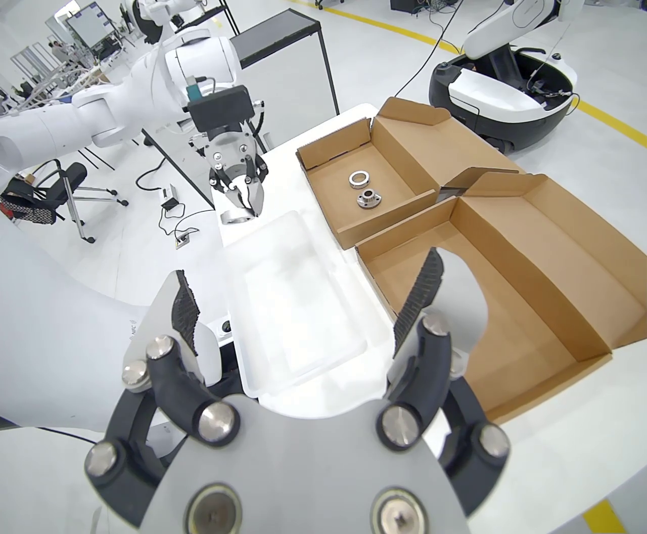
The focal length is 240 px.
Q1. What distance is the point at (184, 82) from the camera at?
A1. 346 millimeters

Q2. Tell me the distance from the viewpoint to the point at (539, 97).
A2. 1183 millimeters

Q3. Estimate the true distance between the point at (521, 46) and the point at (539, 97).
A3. 385 millimeters

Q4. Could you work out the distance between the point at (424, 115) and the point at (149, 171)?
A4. 2908 millimeters

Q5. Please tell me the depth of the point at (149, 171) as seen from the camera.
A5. 2603 millimeters

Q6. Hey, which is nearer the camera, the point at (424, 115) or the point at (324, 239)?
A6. the point at (324, 239)

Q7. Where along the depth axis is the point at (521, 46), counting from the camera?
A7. 1262 millimeters

